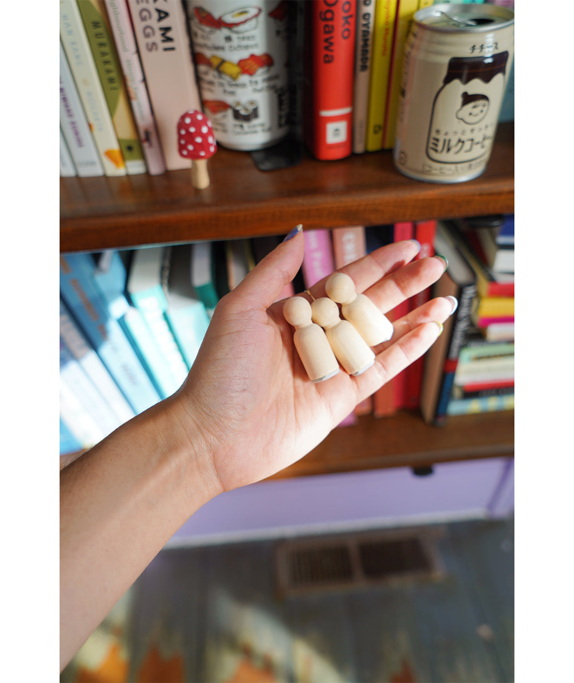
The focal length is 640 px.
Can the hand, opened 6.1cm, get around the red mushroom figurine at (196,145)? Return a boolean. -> True
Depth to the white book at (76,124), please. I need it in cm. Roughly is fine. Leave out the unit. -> 44
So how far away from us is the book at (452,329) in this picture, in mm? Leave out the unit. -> 528
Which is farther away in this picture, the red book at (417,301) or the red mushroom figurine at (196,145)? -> red book
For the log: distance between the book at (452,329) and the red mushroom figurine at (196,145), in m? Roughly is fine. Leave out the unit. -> 0.25
